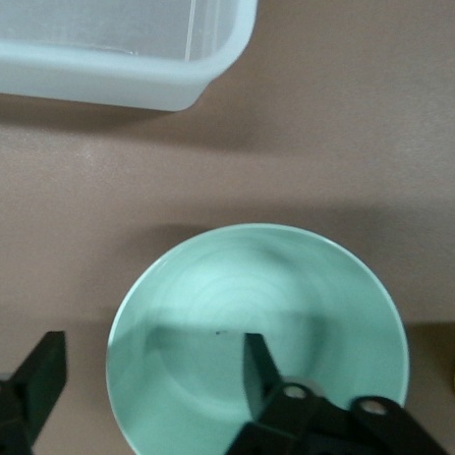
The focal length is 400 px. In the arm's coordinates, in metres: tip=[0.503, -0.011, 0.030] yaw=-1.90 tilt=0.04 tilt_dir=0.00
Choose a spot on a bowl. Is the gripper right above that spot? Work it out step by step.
Bowl: pixel (201, 358)
Spot straight below the gripper: (158, 334)
Gap right in the image: about 0.021 m
Gap up in the image: about -0.014 m
Image right, in the arm's axes = (cos(yaw), sin(yaw)) = (cos(-1.90), sin(-1.90)) = (-0.323, -0.946)
Image up, in the arm's axes = (-sin(yaw), cos(yaw)) = (0.946, -0.323)
Move = gap right * image right + gap up * image up = 0.021 * (-0.323, -0.946) + (-0.014) * (0.946, -0.323) = (-0.020, -0.015) m
New position = tip + move = (0.503, -0.011) + (-0.020, -0.015) = (0.483, -0.026) m
Length of the move = sqrt((-0.020)^2 + (-0.015)^2) = 0.025 m
Lined up (within 0.02 m)? 0.025 >= 0.02, so no
